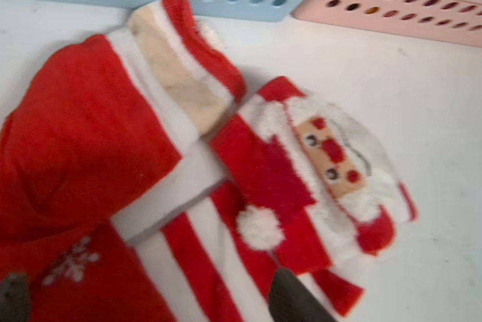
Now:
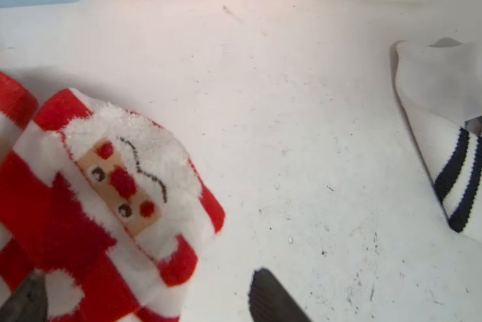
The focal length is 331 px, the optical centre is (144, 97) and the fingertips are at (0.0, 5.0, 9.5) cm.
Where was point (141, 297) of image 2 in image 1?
[333, 256]
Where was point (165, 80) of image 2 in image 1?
[343, 98]
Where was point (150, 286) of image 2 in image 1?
[344, 248]
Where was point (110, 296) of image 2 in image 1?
[305, 247]
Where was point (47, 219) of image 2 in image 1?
[262, 167]
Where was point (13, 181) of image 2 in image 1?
[237, 133]
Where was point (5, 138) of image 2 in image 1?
[227, 107]
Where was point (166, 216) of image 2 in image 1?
[370, 186]
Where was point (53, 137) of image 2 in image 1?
[276, 106]
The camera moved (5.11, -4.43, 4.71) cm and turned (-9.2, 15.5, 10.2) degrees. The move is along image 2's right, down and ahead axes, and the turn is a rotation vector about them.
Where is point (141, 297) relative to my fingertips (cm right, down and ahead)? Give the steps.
In image 1: (333, 256)
Lens distortion: small
Without the rotation = (333, 256) rotated by (9.2, -15.5, -10.2) degrees = (238, 159)
Parallax in y = 159 - 297 = -138 px
Pixels from centre = 159 - 97 = 62 px
Depth = (focal length × move down - pixels from centre × move ahead) / parallax = (331 × (-4.43) - 62 × 4.71) / (-138) = (-1466.33 - 292.02) / (-138) = -1758.35 / (-138) = 12.7 cm
Right of the camera ≈ -0.1 cm
Down from the camera ≈ 7.1 cm
Offset = (right, down, depth) - fingertips = (-0.1, 7.1, 12.7) - (0.0, 5.0, 9.5) = (-0.1, 2.1, 3.2) cm
Between the fingers? no
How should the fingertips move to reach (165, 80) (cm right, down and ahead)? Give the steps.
In image 1: (343, 98)
Lens distortion: small
Without the rotation = (343, 98) rotated by (9.2, -15.5, -10.2) degrees = (232, 23)
Parallax in x = 232 - 165 = 67 px
Pixels from centre = 232 - 144 = 88 px
Depth = (focal length × move right - pixels from centre × move ahead) / parallax = (331 × 5.11 - 88 × 4.71) / 67 = (1691.41 - 414.48) / 67 = 1276.93 / 67 = 19.1 cm
Right of the camera = (x - centre x) × depth / focal length = (165 - 144) × 19.1 / 331 = 1.2 cm
Down from the camera = (y - centre y) × depth / focal length = (80 - 97) × 19.1 / 331 = -1.0 cm
Offset = (right, down, depth) - fingertips = (1.2, -1.0, 19.1) - (0.0, 5.0, 9.5) = (1.2, -6.0, 9.6) cm
Between the fingers? no
